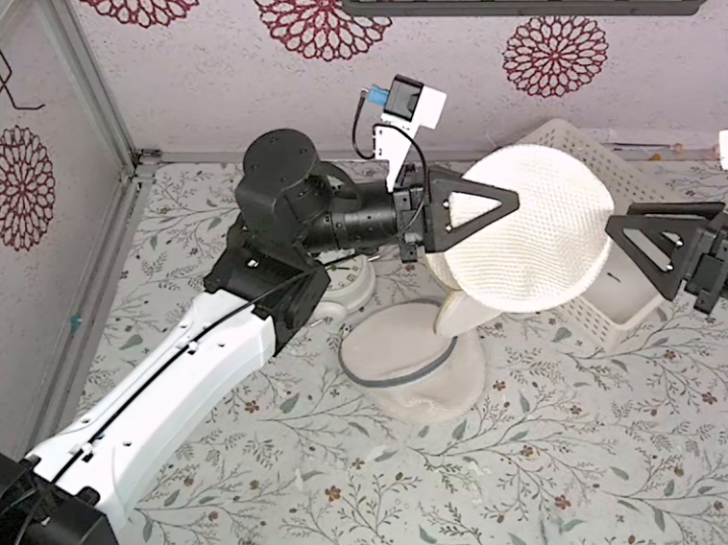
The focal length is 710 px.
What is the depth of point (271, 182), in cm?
53.1
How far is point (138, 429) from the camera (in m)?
0.458
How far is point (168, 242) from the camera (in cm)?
112.1
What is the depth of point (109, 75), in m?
1.140
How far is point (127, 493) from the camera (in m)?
0.448
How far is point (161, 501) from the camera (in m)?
0.867
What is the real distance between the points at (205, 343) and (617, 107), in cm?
92.5
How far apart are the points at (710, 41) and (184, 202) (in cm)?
88.5
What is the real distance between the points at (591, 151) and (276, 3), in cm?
54.2
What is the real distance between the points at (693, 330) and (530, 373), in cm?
24.8
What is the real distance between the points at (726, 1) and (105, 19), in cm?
93.3
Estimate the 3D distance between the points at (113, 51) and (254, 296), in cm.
73.8
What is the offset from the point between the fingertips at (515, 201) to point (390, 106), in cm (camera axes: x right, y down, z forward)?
-10.5, -7.6, -3.6
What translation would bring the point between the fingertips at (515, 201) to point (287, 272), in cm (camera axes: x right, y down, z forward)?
-18.8, 5.9, -4.1
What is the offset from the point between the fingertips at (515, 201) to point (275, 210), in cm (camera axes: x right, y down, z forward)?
-18.7, 1.0, -8.8
